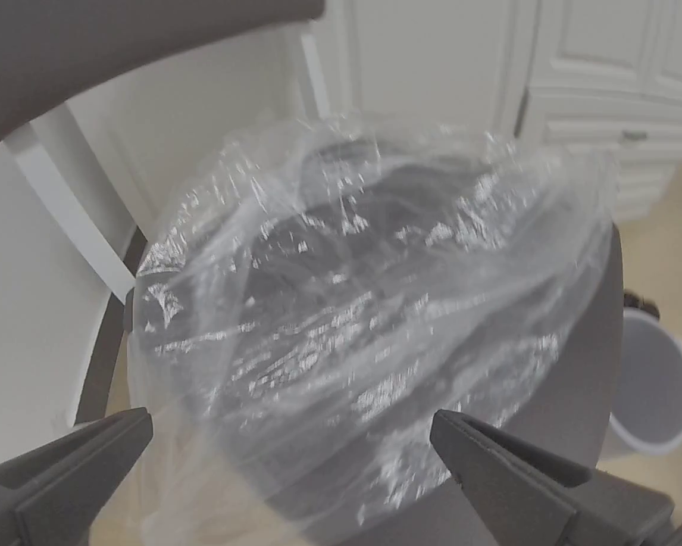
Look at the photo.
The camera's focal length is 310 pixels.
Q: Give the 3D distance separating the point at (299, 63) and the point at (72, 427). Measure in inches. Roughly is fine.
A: Roughly 32 inches.
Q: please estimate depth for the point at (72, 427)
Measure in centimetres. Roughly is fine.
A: Roughly 46 centimetres from the viewpoint.
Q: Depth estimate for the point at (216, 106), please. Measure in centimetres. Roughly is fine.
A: Roughly 42 centimetres from the viewpoint.
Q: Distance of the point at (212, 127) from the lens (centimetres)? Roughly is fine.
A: Estimated at 44 centimetres.
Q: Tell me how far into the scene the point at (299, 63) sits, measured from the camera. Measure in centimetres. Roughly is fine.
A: Close to 35 centimetres.
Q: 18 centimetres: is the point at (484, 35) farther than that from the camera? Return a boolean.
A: True
